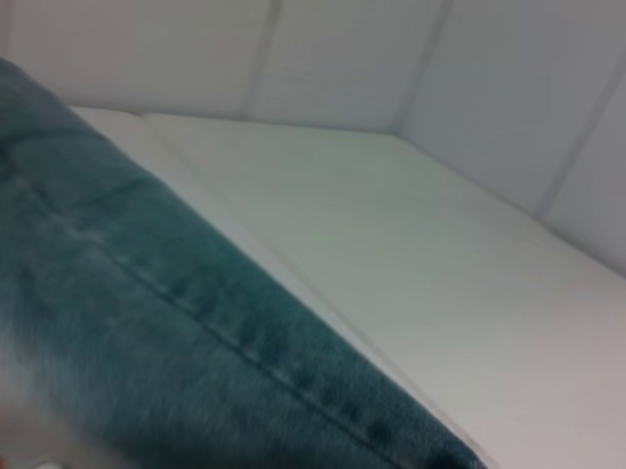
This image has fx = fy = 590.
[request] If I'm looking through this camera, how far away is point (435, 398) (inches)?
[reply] 19.1
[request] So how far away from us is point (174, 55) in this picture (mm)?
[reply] 879
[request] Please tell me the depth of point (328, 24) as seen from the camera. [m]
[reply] 0.981
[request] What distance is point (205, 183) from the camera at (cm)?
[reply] 75.5
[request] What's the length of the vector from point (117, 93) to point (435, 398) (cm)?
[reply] 64.5
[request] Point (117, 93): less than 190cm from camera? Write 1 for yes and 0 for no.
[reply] 1
